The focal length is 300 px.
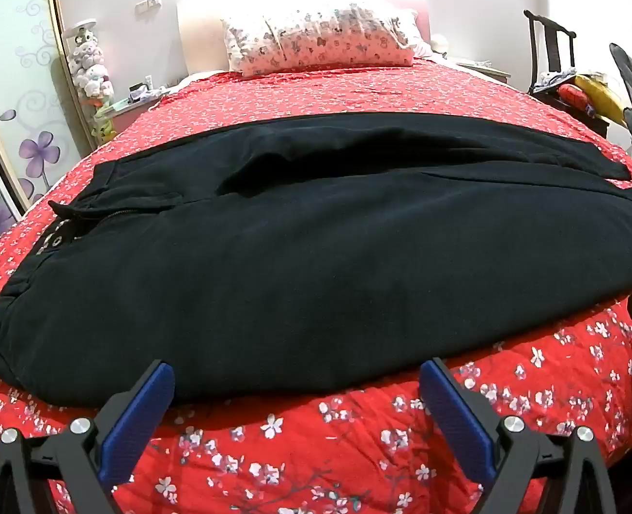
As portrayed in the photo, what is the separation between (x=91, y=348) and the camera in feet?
0.415

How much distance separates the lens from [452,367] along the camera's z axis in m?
0.119

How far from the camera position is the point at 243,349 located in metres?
0.127

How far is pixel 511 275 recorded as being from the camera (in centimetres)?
13.5

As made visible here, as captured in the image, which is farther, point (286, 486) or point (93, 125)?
point (93, 125)

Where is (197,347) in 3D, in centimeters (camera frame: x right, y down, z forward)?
(-5.6, 4.2, 12.9)

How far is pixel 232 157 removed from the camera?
309 mm

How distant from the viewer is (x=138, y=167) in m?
0.365

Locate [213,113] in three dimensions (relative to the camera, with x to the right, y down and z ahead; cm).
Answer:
(-23.2, -34.1, 61.4)

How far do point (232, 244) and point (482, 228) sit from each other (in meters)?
0.157

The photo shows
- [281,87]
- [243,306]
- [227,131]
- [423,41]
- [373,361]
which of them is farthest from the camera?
[423,41]

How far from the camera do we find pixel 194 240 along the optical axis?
19.4cm

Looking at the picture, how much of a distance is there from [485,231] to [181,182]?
27.8 centimetres

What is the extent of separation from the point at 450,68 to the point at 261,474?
154.3 cm

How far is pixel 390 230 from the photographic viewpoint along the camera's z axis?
0.548 feet

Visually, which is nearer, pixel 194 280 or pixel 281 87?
pixel 194 280

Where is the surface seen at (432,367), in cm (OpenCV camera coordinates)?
(4.5, 4.1, 10.3)

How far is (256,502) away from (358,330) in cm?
8.7

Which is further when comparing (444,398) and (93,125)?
(93,125)

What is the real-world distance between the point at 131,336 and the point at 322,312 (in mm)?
102

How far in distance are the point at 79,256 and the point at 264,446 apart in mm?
212

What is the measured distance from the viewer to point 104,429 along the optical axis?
0.191ft

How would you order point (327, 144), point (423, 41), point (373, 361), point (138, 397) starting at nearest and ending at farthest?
point (138, 397)
point (373, 361)
point (327, 144)
point (423, 41)
